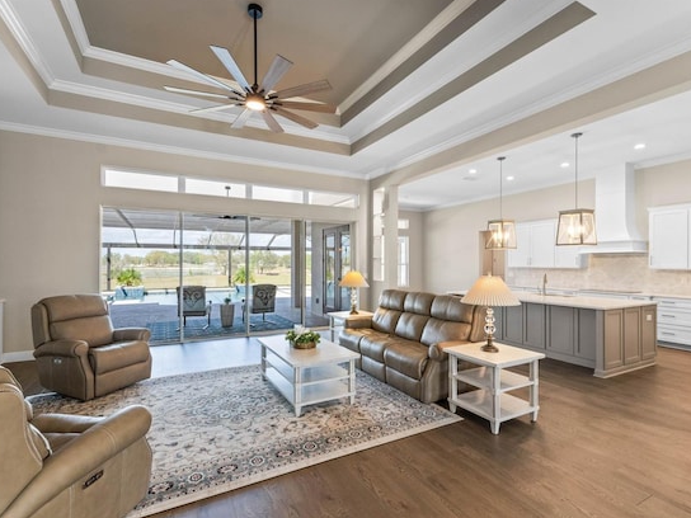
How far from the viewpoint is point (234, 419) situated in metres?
3.15

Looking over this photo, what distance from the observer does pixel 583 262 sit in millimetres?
7433

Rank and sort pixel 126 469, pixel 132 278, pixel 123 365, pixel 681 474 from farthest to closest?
pixel 132 278 > pixel 123 365 > pixel 681 474 > pixel 126 469

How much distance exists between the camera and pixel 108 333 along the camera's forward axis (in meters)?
4.20

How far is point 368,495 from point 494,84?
3779 millimetres

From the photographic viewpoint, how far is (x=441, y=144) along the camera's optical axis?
5.45 meters

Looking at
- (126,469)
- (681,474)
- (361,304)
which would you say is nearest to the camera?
(126,469)

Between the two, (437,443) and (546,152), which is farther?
(546,152)

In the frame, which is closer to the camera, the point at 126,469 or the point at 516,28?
the point at 126,469

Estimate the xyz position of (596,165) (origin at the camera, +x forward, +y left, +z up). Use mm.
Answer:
(6645, -4623, 1716)

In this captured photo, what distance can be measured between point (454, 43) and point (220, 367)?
14.8 feet

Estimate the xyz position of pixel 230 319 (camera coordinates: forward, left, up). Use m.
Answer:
(6.79, 2.14, -1.13)

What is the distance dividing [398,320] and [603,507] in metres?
2.74

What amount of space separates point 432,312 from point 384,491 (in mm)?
2257

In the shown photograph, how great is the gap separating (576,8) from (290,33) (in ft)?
8.20

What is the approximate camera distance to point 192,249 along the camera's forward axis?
6309 millimetres

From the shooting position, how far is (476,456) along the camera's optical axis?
258 centimetres

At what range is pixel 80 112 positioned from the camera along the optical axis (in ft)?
14.9

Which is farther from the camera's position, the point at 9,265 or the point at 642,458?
the point at 9,265

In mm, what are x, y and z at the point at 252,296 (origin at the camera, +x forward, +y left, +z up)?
(6784, 1736, -701)

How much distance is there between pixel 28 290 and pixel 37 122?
2.26 metres

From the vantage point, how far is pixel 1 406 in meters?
1.24

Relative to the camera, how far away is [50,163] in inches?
202
